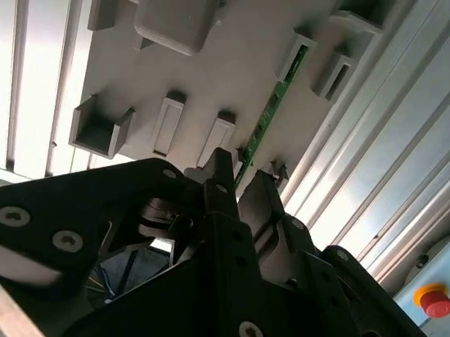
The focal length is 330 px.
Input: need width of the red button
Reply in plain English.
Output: Width-wise, the red button comes in at 27mm.
